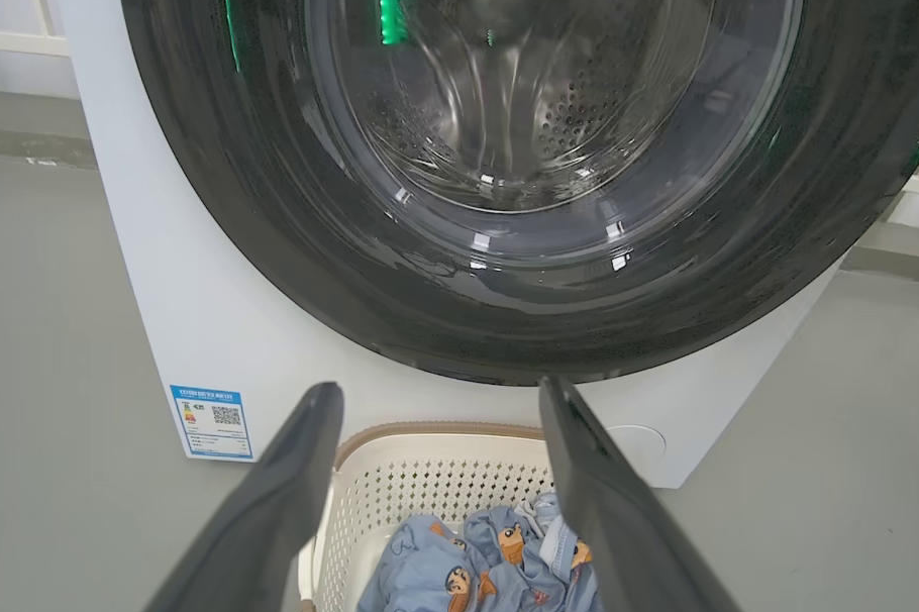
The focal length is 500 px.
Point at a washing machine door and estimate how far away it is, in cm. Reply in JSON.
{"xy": [315, 207], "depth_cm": 33.4}
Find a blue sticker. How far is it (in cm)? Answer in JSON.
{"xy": [212, 421], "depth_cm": 48.1}
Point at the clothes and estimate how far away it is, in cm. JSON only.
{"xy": [477, 600], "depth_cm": 41.4}
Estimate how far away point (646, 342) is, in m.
0.380
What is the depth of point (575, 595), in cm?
40.7
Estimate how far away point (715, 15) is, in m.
0.304
